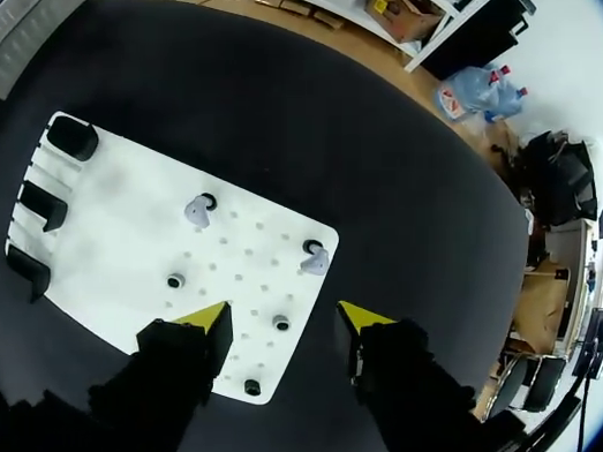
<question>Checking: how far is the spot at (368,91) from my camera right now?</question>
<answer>21.1 cm</answer>
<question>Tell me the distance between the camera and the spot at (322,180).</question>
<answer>19.1 cm</answer>
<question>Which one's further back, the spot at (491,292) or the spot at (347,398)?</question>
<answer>The spot at (491,292)</answer>
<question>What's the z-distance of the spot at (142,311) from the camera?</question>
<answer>14.3 cm</answer>
